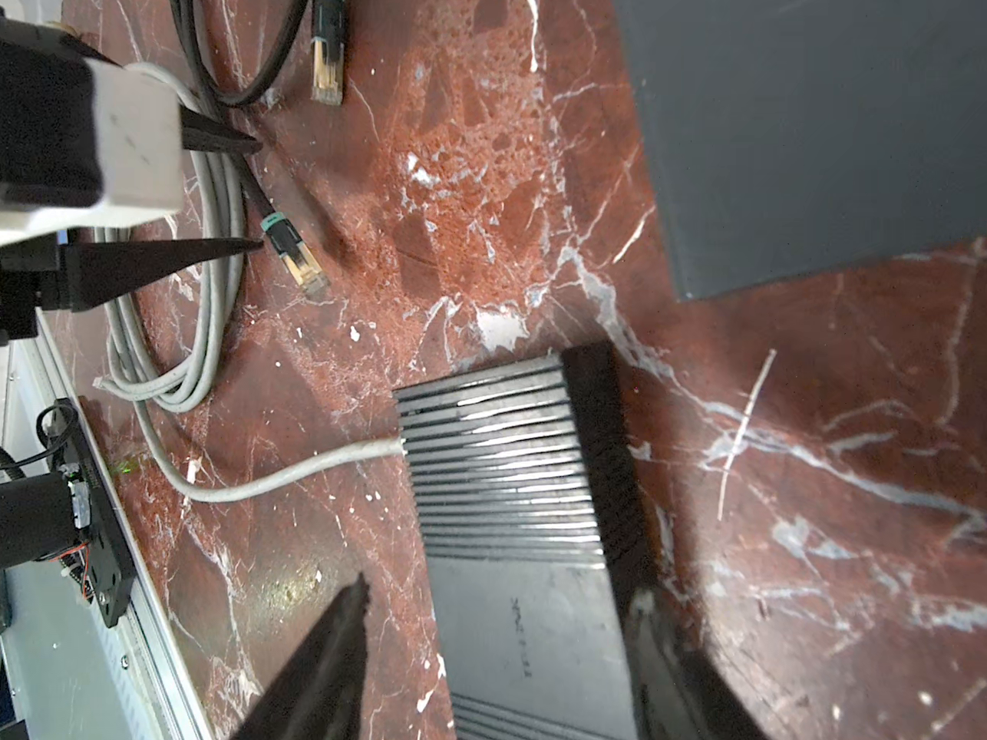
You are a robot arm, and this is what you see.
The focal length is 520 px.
**Find the depth of the switch at (513, 543). I need it in m. No need to be exact. Number only.**
0.14

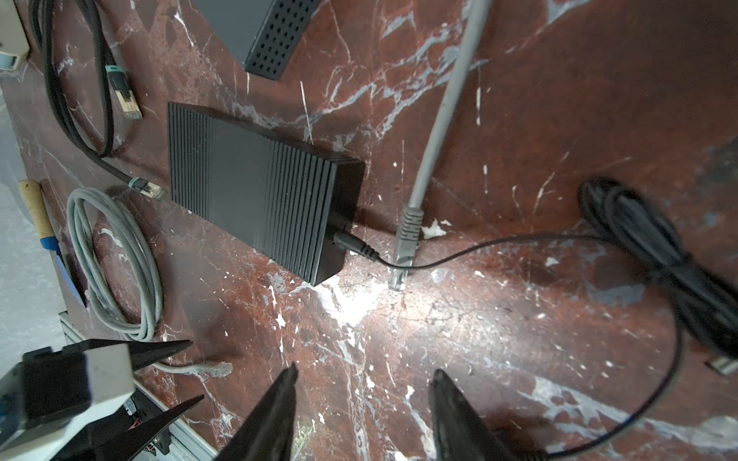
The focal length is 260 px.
**Find the depth of the black ribbed rectangular switch box at (256, 199). I need it in m. No need to be exact. Number only.**
0.15

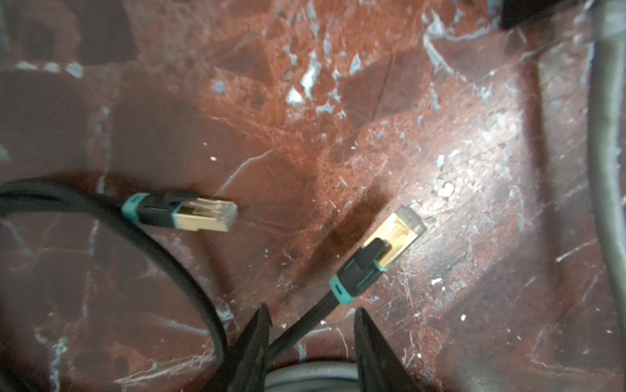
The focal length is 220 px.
**Find the depth of the plug at (394, 234). I need it in m. No need to be exact. Number only.**
0.08

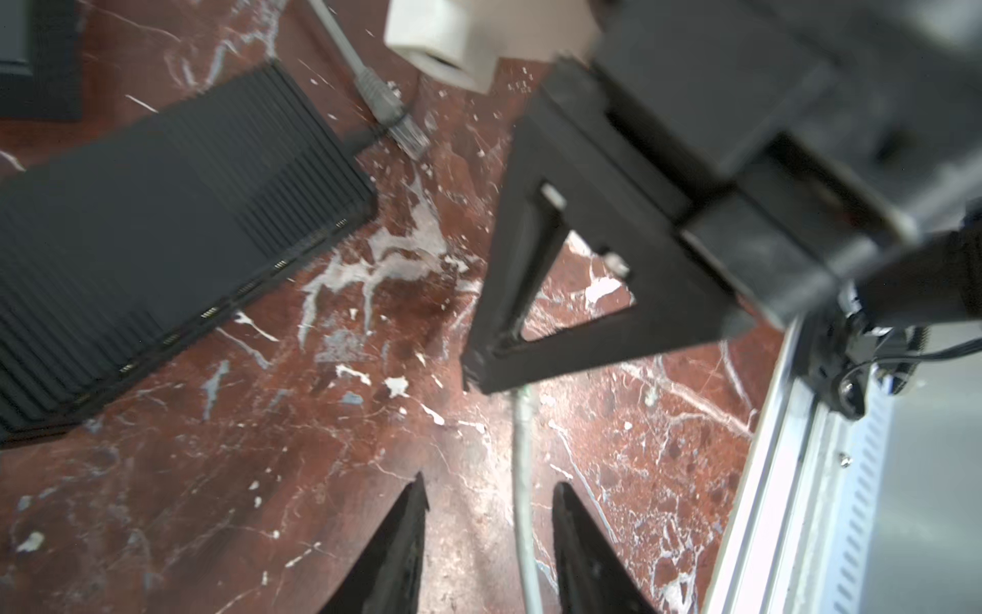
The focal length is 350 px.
**Find the depth of the black ribbed switch box at (159, 228). I need it in m. No need to be exact. Number only.**
0.12

